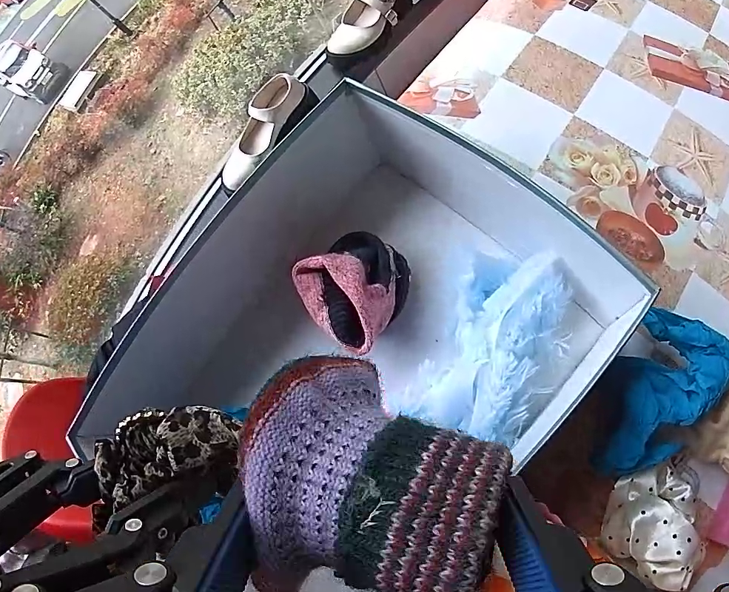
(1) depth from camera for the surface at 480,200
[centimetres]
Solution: 26.3 centimetres
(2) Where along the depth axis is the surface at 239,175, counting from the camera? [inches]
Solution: 30.4 inches
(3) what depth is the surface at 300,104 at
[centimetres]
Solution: 77.1 centimetres
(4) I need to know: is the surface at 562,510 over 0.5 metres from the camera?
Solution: no
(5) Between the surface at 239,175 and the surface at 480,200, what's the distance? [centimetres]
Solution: 60.7 centimetres
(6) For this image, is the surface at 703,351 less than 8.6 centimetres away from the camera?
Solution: no
